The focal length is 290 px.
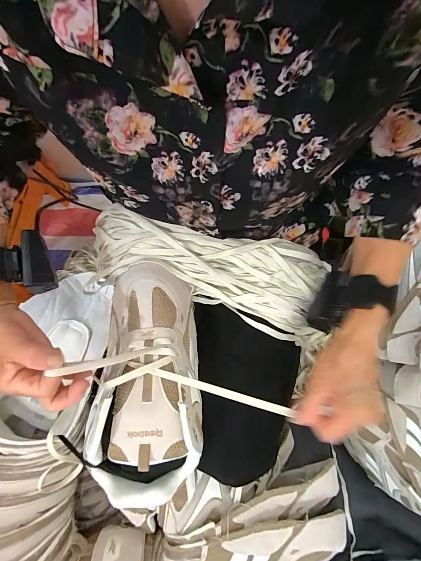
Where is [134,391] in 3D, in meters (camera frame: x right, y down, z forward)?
(-0.086, 0.125, 0.323)

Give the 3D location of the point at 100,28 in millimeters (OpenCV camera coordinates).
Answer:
(-50, -115, 131)

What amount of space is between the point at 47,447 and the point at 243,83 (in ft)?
1.41

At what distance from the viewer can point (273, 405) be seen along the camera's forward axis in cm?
31.5

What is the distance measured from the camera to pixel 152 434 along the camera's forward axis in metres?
0.31

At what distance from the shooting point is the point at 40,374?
0.898 ft

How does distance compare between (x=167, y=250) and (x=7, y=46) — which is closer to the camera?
(x=7, y=46)

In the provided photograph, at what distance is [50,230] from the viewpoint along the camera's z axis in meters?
0.75

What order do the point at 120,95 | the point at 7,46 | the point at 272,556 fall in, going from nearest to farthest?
the point at 7,46 → the point at 120,95 → the point at 272,556

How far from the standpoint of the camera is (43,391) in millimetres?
264

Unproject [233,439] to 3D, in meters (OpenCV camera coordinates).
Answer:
(0.030, 0.203, 0.367)

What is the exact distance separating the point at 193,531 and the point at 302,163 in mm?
444

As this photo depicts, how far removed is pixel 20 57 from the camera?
0.18m

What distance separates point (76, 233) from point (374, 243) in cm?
73.2

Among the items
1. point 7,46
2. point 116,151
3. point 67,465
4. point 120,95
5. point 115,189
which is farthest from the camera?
point 67,465

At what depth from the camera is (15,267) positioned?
31.7 cm

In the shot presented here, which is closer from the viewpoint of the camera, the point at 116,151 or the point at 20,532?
the point at 116,151

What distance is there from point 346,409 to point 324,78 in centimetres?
25.9

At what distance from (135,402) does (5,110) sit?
0.31 metres

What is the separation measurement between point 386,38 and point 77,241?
29.26 inches

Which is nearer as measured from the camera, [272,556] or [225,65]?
[225,65]

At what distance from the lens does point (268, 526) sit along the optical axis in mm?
358

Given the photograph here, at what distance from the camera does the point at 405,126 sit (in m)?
0.22
